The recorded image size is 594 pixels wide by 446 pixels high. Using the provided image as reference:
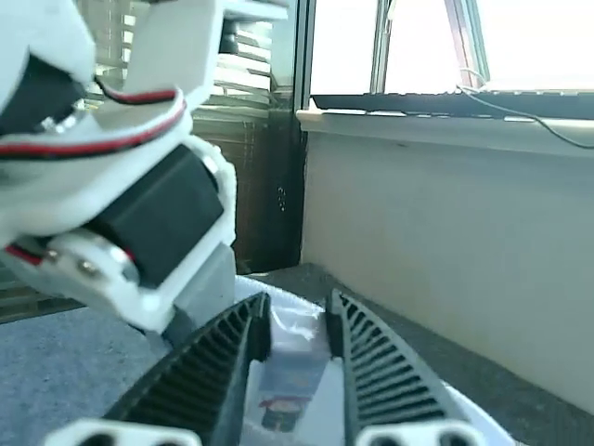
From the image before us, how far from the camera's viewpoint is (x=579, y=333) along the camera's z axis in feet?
1.300

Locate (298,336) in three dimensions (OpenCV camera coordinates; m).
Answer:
(-0.003, 0.032, 0.117)

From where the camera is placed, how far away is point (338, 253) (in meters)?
0.661

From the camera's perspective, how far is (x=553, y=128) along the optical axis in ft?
1.224

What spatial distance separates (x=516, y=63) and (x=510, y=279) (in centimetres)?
41.7

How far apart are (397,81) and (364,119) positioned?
23.1 centimetres

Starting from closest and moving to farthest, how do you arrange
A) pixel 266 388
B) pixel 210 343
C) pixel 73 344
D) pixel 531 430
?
pixel 210 343 < pixel 266 388 < pixel 531 430 < pixel 73 344

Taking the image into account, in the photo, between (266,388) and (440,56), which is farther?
(440,56)

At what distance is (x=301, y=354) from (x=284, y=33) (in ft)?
2.007

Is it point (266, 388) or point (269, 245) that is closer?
point (266, 388)

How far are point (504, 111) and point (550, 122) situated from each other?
1.72 inches

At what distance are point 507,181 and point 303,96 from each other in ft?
1.145

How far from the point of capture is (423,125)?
478mm

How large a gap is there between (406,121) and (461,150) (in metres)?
0.072

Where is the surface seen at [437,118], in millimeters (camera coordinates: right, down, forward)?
(141, -115, 460)

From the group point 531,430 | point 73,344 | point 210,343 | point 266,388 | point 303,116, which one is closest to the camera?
point 210,343

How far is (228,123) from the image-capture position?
62.0 cm

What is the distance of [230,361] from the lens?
0.094m

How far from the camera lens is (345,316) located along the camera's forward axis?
11.3 centimetres

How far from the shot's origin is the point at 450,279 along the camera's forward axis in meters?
0.501

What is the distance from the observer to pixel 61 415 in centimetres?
36.5

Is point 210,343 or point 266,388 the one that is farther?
point 266,388

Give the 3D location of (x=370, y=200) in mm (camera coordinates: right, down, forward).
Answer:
(88, -33, 594)
